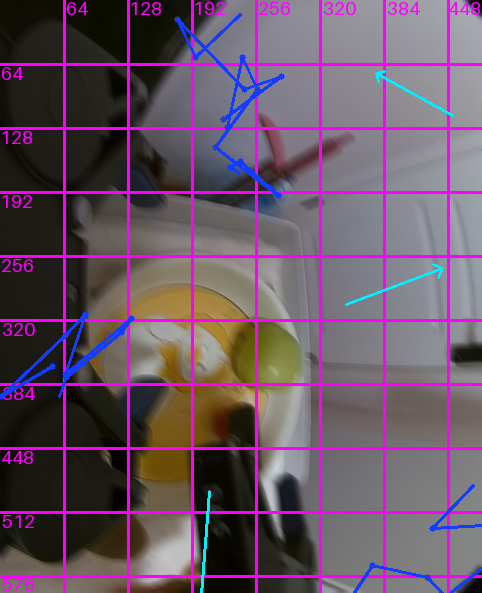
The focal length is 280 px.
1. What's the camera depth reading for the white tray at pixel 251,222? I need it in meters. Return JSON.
{"estimate_m": 0.232}
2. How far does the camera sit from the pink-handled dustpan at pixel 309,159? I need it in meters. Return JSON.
{"estimate_m": 0.341}
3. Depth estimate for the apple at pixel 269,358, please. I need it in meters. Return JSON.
{"estimate_m": 0.202}
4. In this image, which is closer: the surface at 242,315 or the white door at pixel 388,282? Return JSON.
{"estimate": "surface at 242,315"}
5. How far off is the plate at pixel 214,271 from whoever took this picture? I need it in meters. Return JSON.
{"estimate_m": 0.204}
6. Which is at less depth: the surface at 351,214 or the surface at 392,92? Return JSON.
{"estimate": "surface at 392,92"}
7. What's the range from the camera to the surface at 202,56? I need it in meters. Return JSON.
{"estimate_m": 0.451}
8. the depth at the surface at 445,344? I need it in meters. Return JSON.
{"estimate_m": 0.761}
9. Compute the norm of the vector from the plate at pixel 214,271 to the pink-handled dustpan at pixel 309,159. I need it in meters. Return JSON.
{"estimate_m": 0.252}
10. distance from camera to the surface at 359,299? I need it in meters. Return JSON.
{"estimate_m": 1.073}
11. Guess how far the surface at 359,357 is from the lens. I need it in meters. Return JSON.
{"estimate_m": 1.066}
